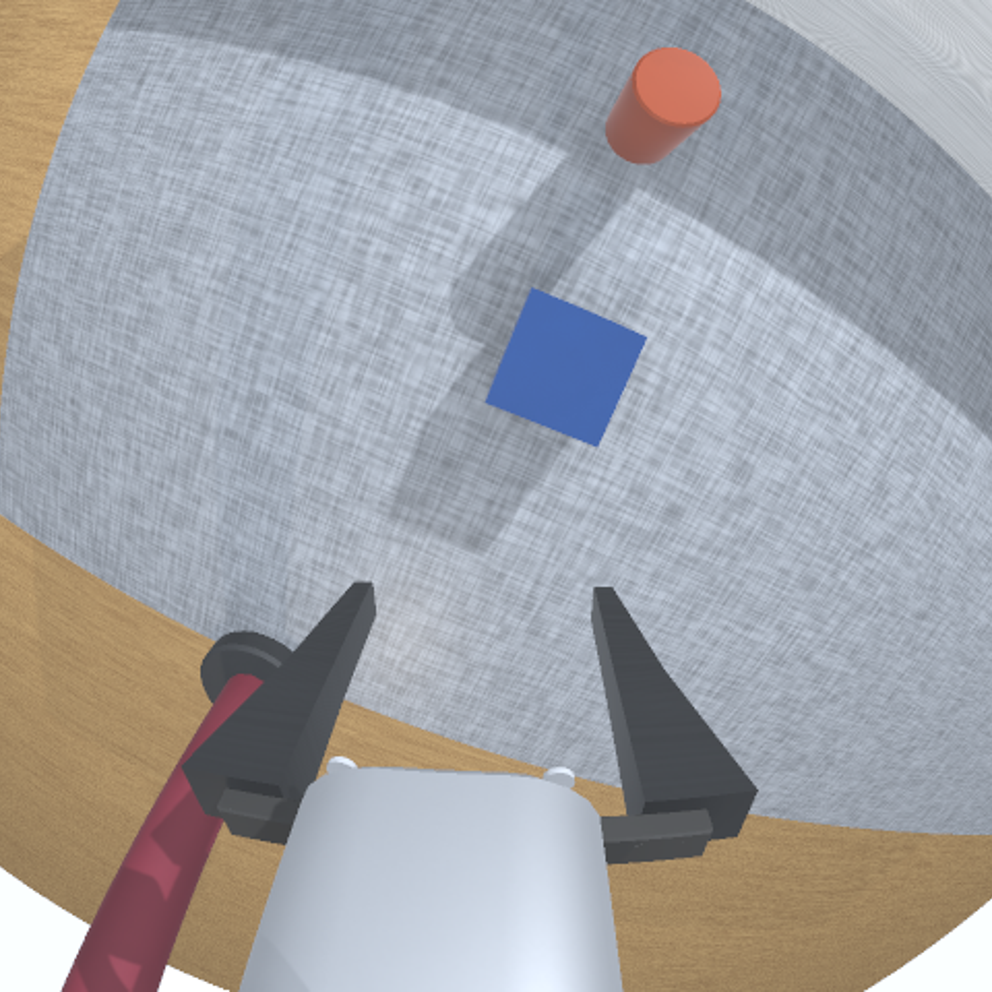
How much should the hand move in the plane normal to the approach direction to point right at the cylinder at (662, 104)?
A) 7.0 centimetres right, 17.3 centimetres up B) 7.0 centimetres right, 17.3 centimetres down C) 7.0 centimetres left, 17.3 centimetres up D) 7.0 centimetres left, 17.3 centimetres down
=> A
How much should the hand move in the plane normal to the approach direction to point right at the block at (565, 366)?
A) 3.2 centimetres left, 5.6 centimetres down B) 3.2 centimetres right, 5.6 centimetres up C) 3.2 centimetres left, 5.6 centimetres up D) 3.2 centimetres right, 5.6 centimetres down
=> B
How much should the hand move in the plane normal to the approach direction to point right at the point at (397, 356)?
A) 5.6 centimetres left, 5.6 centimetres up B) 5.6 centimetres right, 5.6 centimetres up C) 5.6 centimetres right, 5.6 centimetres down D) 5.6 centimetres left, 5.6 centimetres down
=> A
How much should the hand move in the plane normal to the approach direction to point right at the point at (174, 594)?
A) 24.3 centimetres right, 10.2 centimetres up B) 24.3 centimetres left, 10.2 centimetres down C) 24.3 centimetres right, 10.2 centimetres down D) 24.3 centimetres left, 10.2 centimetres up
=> B
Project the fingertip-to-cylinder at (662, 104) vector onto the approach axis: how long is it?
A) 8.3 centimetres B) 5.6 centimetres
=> A
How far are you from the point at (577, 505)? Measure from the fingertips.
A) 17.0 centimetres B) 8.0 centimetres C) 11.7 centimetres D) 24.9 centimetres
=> A
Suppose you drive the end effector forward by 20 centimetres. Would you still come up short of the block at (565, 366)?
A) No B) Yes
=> A
